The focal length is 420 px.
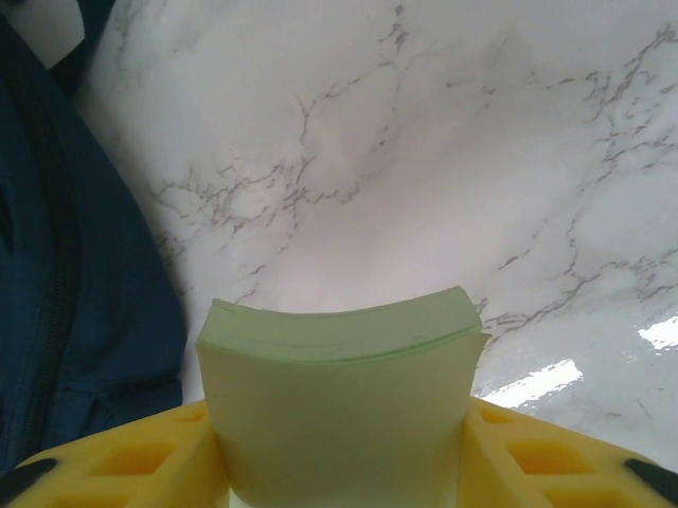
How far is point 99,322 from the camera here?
0.175m

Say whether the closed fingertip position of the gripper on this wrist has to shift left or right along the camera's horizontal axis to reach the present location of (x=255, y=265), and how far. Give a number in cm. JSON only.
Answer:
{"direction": "left", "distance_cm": 4.1}

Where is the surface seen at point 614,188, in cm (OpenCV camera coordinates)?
(10.3, -2.5, 15.4)

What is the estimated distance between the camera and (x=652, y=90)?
145 millimetres

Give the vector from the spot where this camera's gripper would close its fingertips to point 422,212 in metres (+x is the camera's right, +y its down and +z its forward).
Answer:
(0.035, -0.055, 0.083)

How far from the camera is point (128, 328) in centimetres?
18.7

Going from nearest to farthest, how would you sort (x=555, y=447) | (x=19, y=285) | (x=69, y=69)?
(x=555, y=447), (x=19, y=285), (x=69, y=69)

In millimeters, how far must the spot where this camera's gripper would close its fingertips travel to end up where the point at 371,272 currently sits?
100

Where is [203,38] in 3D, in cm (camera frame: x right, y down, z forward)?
(-6.2, -10.0, 18.9)

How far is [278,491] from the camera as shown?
78mm

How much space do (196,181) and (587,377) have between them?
196 millimetres

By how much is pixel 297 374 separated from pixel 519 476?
3.6 cm

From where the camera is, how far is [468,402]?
8.4 cm

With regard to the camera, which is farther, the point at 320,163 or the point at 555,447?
the point at 320,163

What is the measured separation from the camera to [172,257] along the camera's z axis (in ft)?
0.718

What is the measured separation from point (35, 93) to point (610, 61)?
0.729 feet

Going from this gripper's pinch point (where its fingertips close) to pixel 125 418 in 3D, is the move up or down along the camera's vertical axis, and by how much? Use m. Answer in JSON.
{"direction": "down", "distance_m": 0.038}

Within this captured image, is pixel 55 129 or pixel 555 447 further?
pixel 55 129

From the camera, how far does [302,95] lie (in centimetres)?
18.2

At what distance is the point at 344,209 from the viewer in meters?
0.186

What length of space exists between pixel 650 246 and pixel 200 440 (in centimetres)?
16.7

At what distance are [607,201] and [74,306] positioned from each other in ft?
0.695

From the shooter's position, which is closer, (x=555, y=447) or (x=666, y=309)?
(x=555, y=447)

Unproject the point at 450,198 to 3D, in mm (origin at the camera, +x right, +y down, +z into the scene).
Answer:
(46, -24, 172)

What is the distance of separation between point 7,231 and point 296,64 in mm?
130

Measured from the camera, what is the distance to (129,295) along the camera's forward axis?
0.188 m

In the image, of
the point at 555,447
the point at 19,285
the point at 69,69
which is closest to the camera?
the point at 555,447
